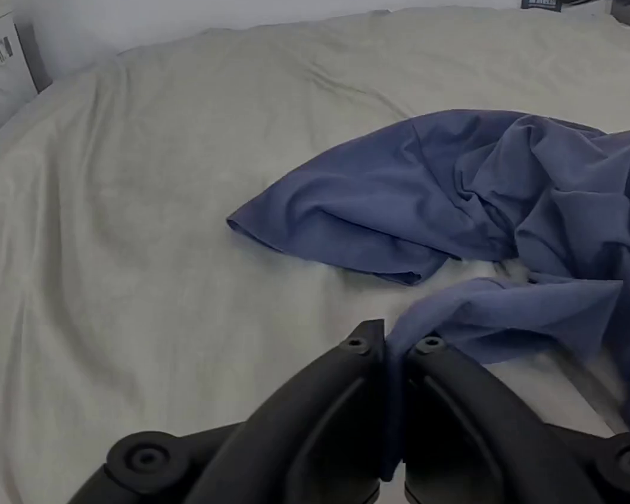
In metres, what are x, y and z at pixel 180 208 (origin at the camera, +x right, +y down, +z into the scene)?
(-0.132, -0.037, 0.316)

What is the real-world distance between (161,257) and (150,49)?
2.811 feet

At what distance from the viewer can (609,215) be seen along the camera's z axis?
135 millimetres

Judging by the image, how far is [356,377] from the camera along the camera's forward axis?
83mm

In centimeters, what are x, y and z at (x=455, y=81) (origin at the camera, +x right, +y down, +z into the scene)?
(19.7, -24.0, 40.9)

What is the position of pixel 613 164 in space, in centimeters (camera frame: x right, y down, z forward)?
(16.9, -4.1, 13.7)

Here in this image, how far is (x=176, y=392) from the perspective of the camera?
206 millimetres

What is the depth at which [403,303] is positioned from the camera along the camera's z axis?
222 mm

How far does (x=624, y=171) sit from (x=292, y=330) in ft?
0.75

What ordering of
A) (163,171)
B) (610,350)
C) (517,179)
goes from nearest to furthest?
(610,350) → (517,179) → (163,171)

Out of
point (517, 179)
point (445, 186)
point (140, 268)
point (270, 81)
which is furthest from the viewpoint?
point (270, 81)

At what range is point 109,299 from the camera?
0.846ft

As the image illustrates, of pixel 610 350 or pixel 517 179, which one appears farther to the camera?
pixel 517 179

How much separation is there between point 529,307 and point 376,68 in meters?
0.47

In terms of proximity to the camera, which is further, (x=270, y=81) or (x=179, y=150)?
(x=270, y=81)

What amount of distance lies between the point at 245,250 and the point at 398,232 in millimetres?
121

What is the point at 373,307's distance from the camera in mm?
225

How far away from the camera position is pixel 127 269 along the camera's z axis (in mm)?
275

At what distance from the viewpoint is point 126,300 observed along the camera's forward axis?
255 mm

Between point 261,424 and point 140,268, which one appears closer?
point 261,424

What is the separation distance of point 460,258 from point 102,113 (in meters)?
0.63

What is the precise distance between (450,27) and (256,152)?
592 mm

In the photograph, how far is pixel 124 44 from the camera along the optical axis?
3.047 feet
